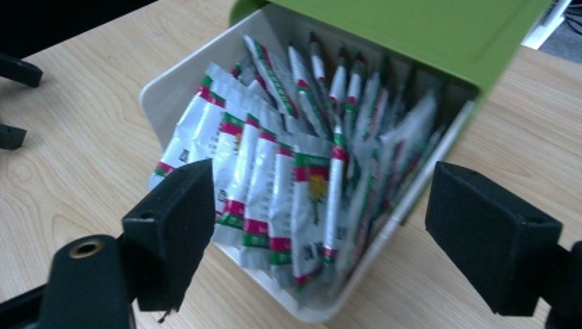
Q: Need to know if the spot at <544, 91> is further from the camera than the spot at <111, 209>. (Y/N)
A: Y
Q: What's the z-distance of the spot at <265, 284> from the camera, in mm?
A: The camera is 151mm from the spot at <265, 284>.
Q: Calculate the distance from the spot at <265, 284> to the spot at <111, 209>. Give it in mm.
A: About 169mm.
Q: What distance is the spot at <209, 56> from the camera at, in mm?
A: Somewhere near 179mm.
Q: Find the distance between the spot at <462, 303> and the camera. Give it in mm.
A: Looks like 194mm.
Q: Tell me how far into the scene the spot at <203, 154> sits, measured from the camera. Give it in mm.
A: Close to 169mm.
Q: If I drew a straight line from the spot at <462, 303> to the spot at <203, 154>, how long would it be, in mm?
A: They're about 187mm apart.
